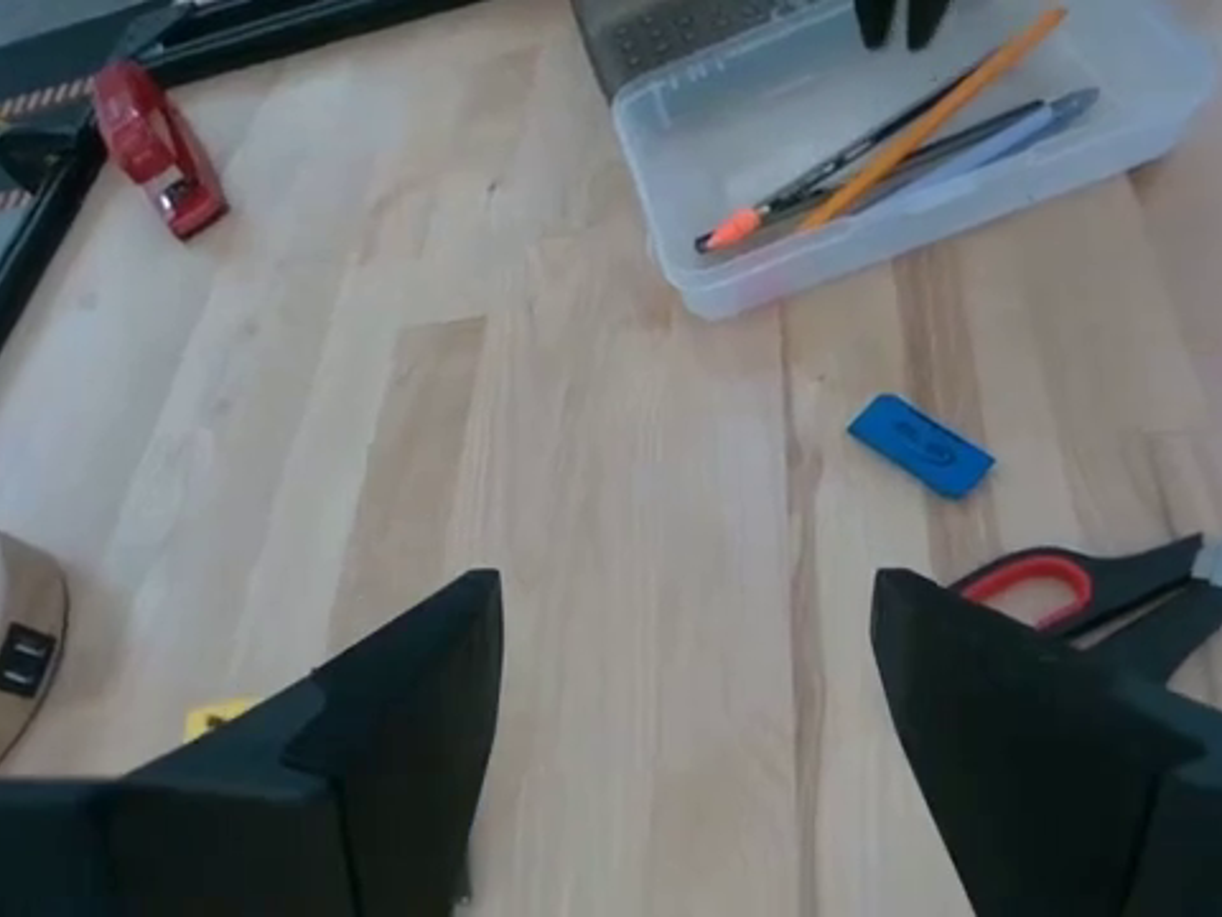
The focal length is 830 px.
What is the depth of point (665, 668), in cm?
28.4
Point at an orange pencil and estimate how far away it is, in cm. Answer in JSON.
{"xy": [1027, 39], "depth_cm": 35.0}
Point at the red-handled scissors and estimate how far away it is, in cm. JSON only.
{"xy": [1207, 576], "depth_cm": 24.2}
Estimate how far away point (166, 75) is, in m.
0.615
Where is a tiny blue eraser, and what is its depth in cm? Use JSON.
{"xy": [948, 462], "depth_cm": 28.3}
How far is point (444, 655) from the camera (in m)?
0.081
